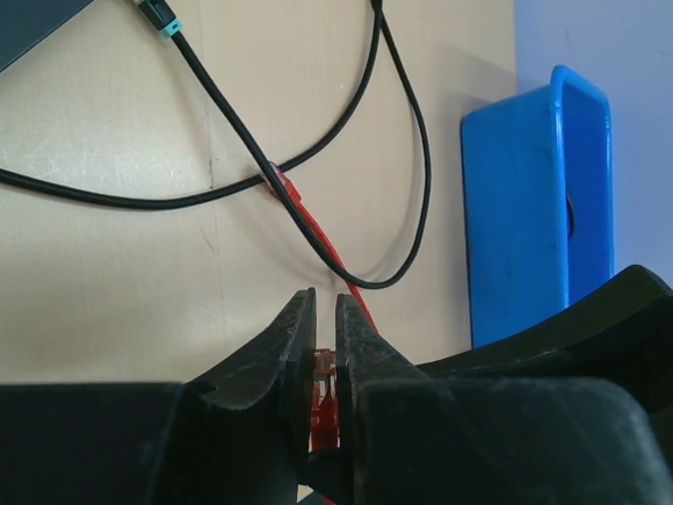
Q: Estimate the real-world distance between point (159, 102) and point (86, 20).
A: Approx. 5.2 centimetres
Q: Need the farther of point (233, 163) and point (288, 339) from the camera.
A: Point (233, 163)
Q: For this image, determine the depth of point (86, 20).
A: Approx. 23.3 centimetres
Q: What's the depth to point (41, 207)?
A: Approx. 21.9 centimetres
